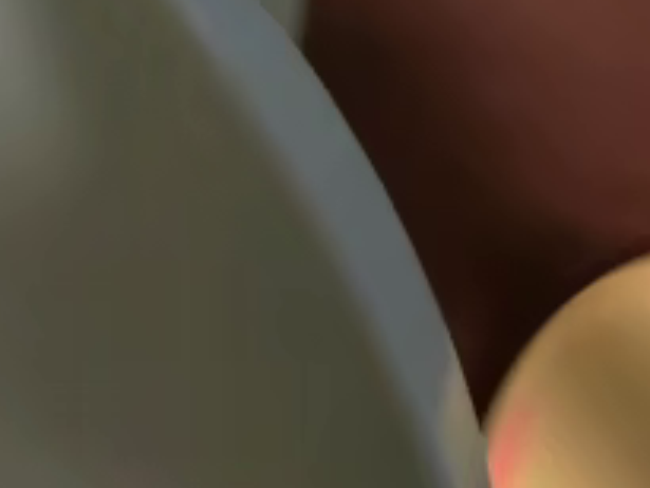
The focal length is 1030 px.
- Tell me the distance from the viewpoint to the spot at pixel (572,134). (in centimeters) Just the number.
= 35.0
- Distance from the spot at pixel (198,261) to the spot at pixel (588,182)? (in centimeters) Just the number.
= 26.1
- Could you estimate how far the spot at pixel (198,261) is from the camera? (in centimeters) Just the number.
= 10.8
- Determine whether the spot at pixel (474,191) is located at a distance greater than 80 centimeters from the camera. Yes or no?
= No.
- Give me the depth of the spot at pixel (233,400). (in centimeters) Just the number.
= 11.1
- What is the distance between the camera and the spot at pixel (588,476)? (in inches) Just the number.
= 12.2
